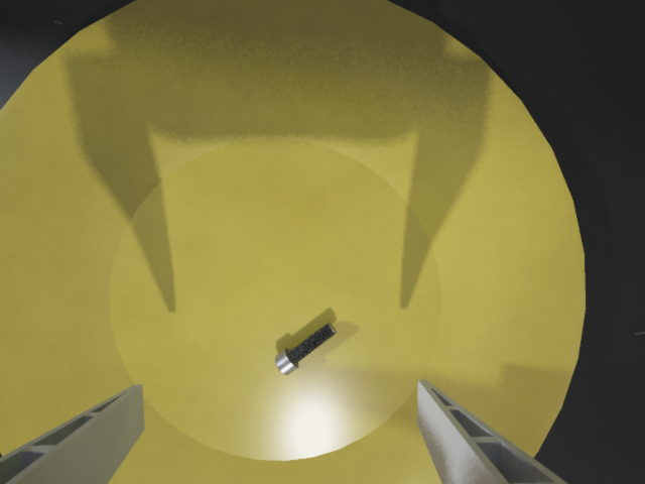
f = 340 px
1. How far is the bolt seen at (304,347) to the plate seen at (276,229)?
I'd say 1.9 inches.
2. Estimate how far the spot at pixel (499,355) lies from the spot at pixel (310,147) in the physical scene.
4.5 inches or so.
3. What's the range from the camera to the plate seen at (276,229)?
That's 5.4 inches.
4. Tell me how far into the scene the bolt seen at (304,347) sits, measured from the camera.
Its depth is about 5.4 inches.
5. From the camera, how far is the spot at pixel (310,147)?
That's 5.3 inches.
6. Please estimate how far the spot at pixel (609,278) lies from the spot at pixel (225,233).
6.6 inches or so.
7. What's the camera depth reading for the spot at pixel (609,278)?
I'd say 5.8 inches.
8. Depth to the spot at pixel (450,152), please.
About 5.1 inches.
